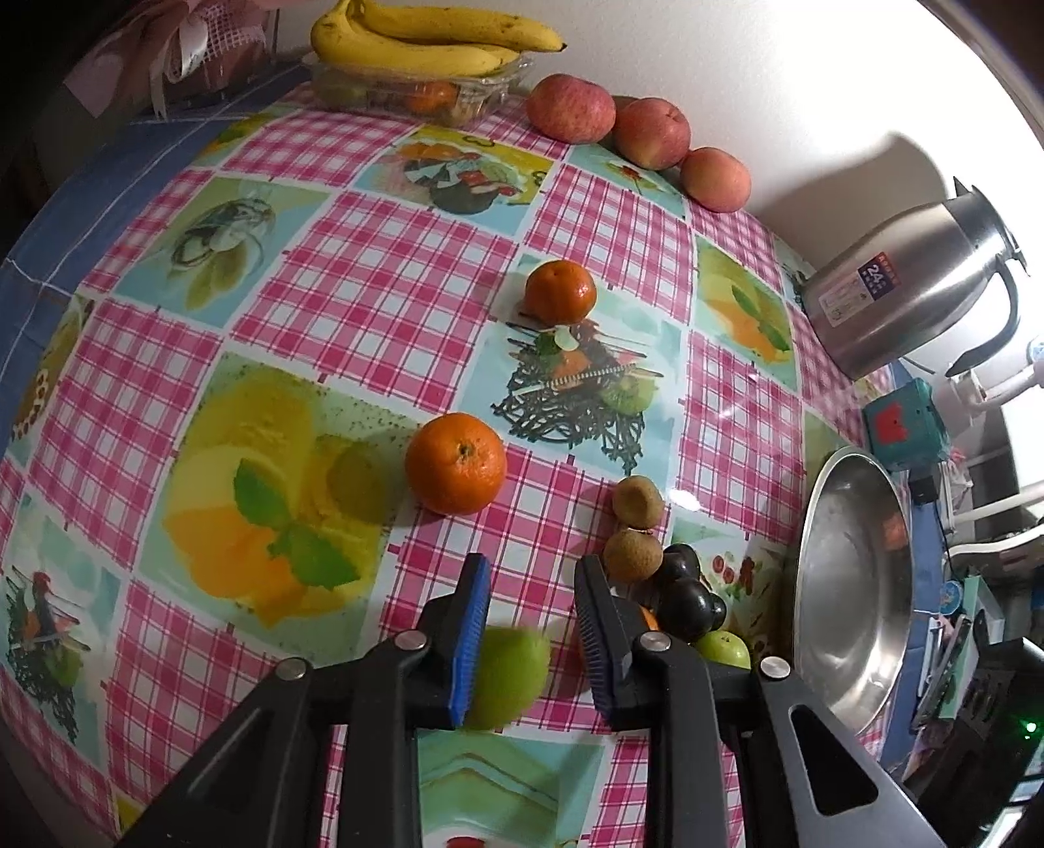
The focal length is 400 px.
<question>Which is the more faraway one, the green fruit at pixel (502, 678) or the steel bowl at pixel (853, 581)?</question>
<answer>the steel bowl</answer>
